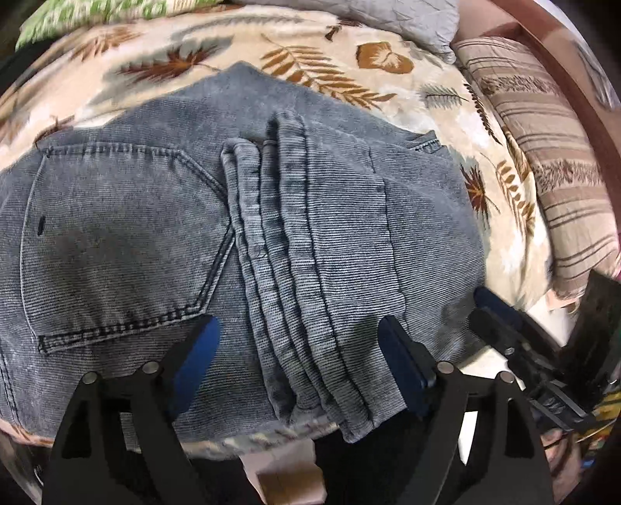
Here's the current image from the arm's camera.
the depth at pixel (316, 296)?
a. 196 mm
b. 343 mm
c. 112 mm
Answer: c.
Quick sanity check: pixel (208, 223) more than 200 mm out from the camera?
a. No
b. Yes
Answer: a.
How much is the distance from pixel (446, 99) to pixel (208, 223)?
a. 433 mm
b. 2989 mm
c. 825 mm
d. 1570 mm
Answer: a.
Need to know how much deeper pixel (446, 99) is than pixel (365, 199).
a. 305 mm
b. 163 mm
Answer: b.
